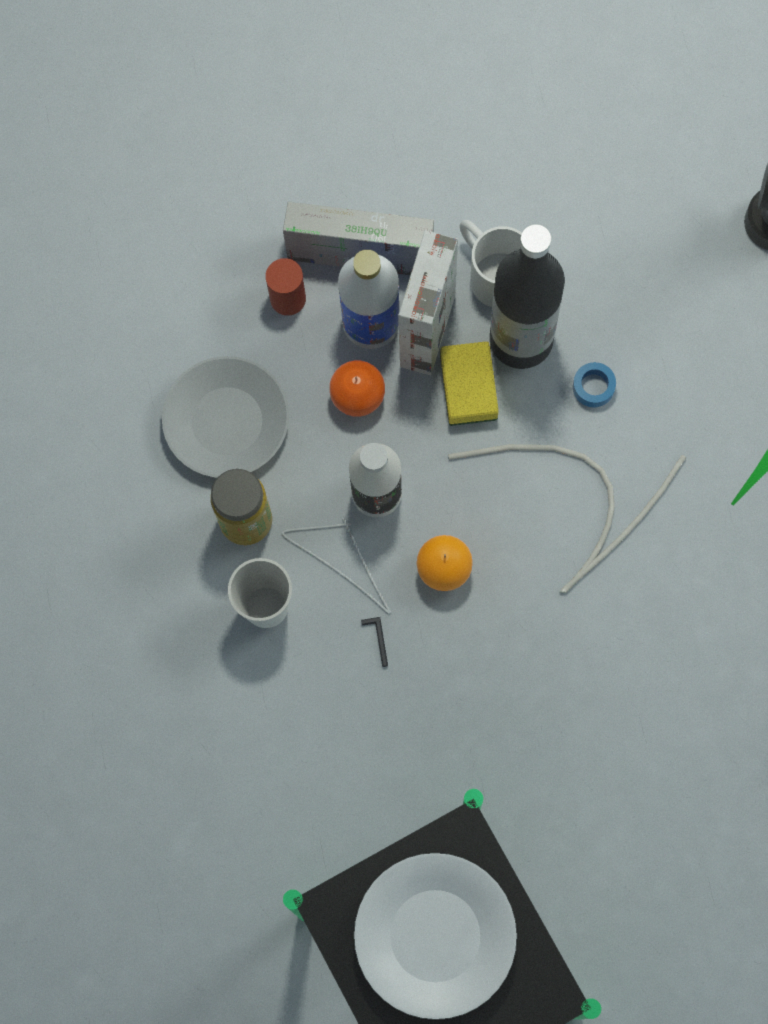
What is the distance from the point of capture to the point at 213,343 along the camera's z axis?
2.288m

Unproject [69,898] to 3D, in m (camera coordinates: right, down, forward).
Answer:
(-0.347, 0.426, 2.125)

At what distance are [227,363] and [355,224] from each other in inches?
8.70

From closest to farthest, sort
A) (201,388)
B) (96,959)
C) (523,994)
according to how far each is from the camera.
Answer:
(523,994) → (96,959) → (201,388)

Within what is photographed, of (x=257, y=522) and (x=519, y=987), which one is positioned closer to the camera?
(x=519, y=987)

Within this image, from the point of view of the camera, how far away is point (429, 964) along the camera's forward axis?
6.090 feet

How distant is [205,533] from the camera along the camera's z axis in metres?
2.229

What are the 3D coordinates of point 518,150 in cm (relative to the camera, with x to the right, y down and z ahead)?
(16.4, -43.9, 234.5)

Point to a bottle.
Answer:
(369,300)

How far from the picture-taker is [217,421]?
2.259 meters

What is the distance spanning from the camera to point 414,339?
216.9 centimetres

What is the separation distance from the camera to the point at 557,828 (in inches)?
84.05

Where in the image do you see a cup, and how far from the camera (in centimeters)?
(260, 592), 220.5 centimeters

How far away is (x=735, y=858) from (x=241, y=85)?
1.096 m

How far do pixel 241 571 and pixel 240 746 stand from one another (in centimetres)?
20.0

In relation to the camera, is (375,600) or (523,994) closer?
(523,994)

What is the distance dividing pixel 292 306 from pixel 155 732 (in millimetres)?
522

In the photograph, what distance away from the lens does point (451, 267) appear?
214.9 cm

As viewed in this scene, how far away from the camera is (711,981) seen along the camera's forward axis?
209.0 cm
